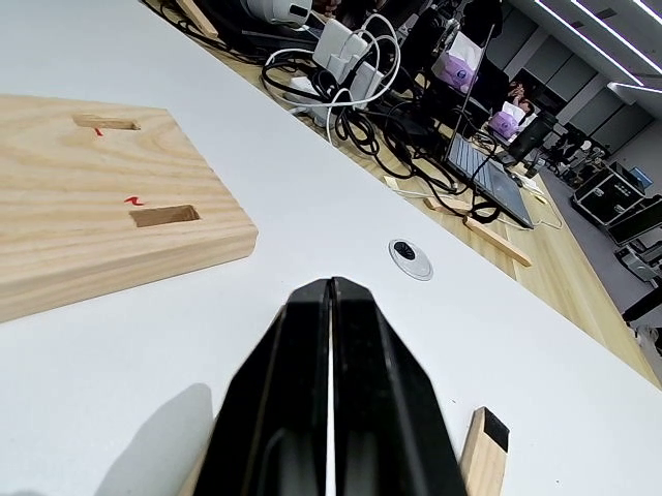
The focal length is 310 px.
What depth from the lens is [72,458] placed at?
12.0 cm

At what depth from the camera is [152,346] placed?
0.522 feet

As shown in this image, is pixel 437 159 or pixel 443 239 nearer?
pixel 443 239

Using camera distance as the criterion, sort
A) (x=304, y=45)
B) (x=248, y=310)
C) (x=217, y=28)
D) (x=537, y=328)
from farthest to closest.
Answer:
(x=304, y=45) → (x=217, y=28) → (x=537, y=328) → (x=248, y=310)

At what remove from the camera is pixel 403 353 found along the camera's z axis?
0.069 metres

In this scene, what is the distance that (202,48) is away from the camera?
417 mm

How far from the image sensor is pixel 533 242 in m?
0.623

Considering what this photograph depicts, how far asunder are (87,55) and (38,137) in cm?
18.6

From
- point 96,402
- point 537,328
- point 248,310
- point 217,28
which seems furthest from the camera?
point 217,28

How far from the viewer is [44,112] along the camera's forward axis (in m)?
0.182

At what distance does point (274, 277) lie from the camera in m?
0.227

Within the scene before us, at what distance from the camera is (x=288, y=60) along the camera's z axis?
553 mm

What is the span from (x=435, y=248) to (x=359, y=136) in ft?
0.875

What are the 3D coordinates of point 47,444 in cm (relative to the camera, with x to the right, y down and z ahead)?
(-10.9, 6.9, 11.8)

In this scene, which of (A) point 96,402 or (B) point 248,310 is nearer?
(A) point 96,402

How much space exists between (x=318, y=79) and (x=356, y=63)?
9.5cm

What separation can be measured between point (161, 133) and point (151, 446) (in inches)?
7.79

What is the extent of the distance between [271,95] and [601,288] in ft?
2.442

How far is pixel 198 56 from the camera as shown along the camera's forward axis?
39.5 centimetres

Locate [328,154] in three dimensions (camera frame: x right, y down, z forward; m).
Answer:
(-0.003, -0.143, 0.400)

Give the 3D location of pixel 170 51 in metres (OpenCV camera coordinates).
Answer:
(-0.188, -0.252, 0.367)

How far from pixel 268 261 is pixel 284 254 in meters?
0.018
